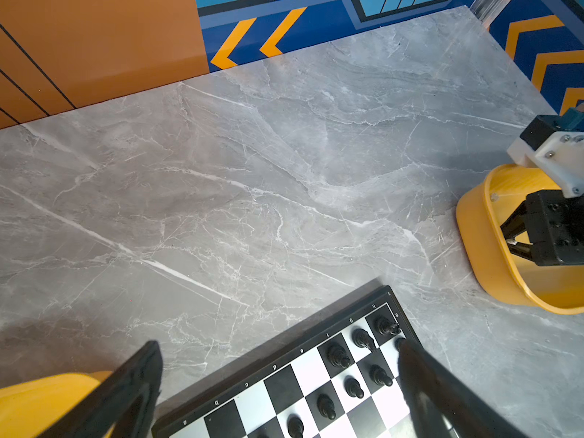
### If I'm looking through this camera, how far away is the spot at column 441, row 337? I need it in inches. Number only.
12.1

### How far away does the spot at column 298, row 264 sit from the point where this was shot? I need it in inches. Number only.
12.1

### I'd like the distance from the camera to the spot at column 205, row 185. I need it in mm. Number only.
321

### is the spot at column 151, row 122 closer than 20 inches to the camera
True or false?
true

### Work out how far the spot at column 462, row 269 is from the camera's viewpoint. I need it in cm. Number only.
33.8

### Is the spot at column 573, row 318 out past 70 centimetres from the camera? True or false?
false

